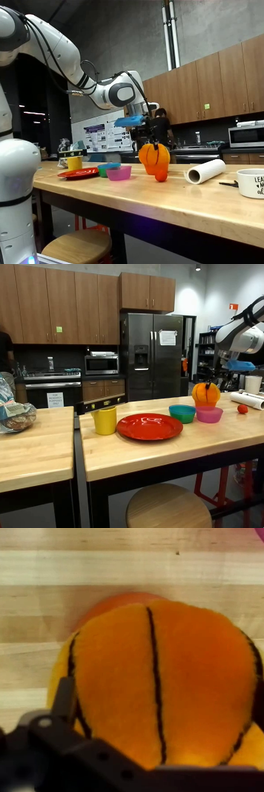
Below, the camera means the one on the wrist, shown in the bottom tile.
Say how far pixel column 112, row 612 is from the pumpkin toy at column 199, row 682. Answer: 62 mm
Does pixel column 93, row 570 sit beyond the 100 mm mark from the camera? Answer: yes
How far does pixel column 93, row 570 sit from pixel column 41, row 651? Answer: 86 mm
From the camera, how far is pixel column 91, row 758? Answer: 88 mm
How far is the pumpkin toy at column 199, row 682 from me, looking through this camera? Answer: 157 mm
Please report the distance between the lens and pixel column 81, row 568. Answer: 232 mm
